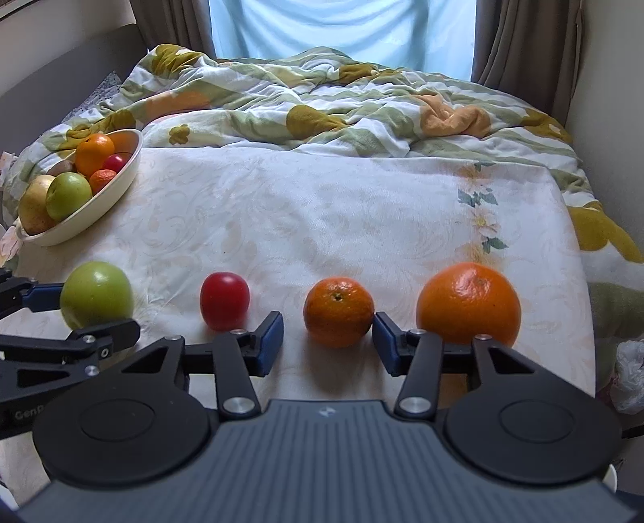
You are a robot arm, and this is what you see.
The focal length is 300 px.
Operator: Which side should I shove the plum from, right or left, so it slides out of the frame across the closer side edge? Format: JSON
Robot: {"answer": "right"}
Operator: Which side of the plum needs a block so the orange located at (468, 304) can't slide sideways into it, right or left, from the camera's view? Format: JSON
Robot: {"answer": "right"}
